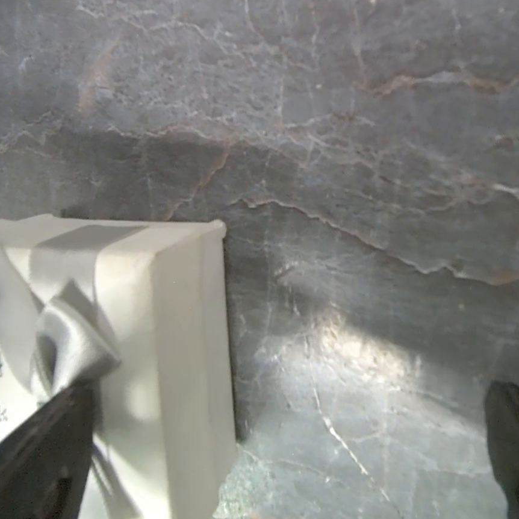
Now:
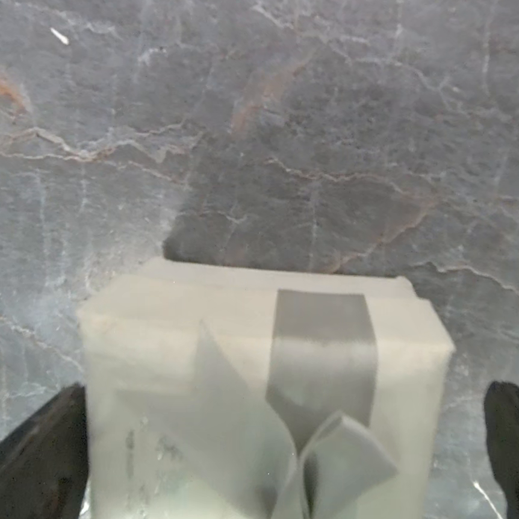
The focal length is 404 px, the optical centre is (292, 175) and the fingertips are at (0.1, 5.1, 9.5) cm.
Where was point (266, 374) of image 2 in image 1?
[27, 272]
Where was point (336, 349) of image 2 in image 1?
[69, 255]
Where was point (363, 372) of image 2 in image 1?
[85, 273]
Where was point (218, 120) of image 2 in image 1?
[71, 102]
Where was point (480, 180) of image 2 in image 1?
[265, 113]
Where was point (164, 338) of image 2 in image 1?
out of view
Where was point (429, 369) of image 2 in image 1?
[132, 271]
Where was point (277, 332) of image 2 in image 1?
[40, 244]
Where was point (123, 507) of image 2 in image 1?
out of view
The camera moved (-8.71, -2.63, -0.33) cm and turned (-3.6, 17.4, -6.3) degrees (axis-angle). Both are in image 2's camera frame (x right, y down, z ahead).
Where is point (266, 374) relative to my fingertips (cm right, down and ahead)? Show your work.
Match in image 1: (27, 272)
Lens distortion: small
Without the rotation = (27, 272) rotated by (3.6, -17.4, 6.3) degrees = (-207, 225)
Disparity in x = -207 - 266 = -473 px
Pixels from centre = -207 - 292 = -499 px
Depth = (focal length · move right - pixels from centre · move ahead) / disparity = (404 · (-8.71) - (-499) · (-0.33)) / (-473) = (-3518.84 - 164.67) / (-473) = -3683.51 / (-473) = 7.8 cm
Right of the camera ≈ -0.5 cm
Down from the camera ≈ 3.6 cm
From the fingertips = (right, down, depth) - fingertips = (-0.5, 3.6, 7.8) - (0.1, 5.1, 9.5) = (-0.6, -1.5, -1.7) cm
Between the fingers? no
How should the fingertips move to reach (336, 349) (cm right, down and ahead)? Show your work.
Match in image 1: (69, 255)
Lens distortion: small
Without the rotation = (69, 255) rotated by (3.6, -17.4, 6.3) degrees = (-136, 207)
Disparity in x = -136 - 336 = -472 px
Pixels from centre = -136 - 292 = -428 px
Depth = (focal length · move right - pixels from centre · move ahead) / disparity = (404 · (-8.71) - (-428) · (-0.33)) / (-472) = (-3518.84 - 141.24) / (-472) = -3660.08 / (-472) = 7.8 cm
Right of the camera ≈ 0.8 cm
Down from the camera ≈ 3.1 cm
From the fingertips = (right, down, depth) - fingertips = (0.8, 3.1, 7.8) - (0.1, 5.1, 9.5) = (0.7, -2.0, -1.7) cm
Between the fingers? no
